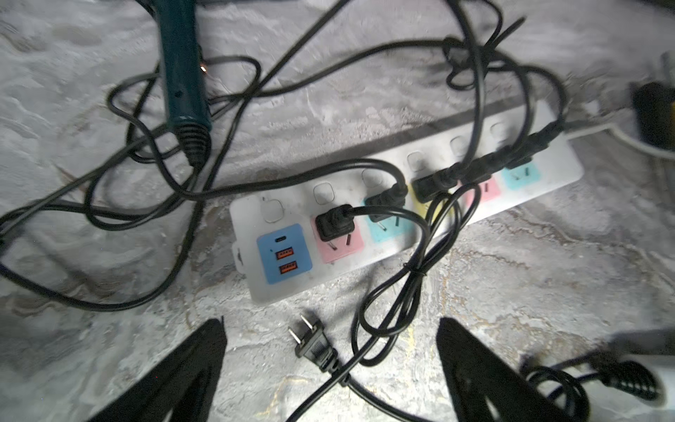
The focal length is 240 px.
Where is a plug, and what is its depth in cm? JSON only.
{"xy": [315, 347], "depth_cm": 17.6}
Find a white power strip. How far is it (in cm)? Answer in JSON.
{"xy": [284, 260], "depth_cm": 17.4}
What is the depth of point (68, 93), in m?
0.218
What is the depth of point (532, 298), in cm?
21.2
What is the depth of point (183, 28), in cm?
19.7
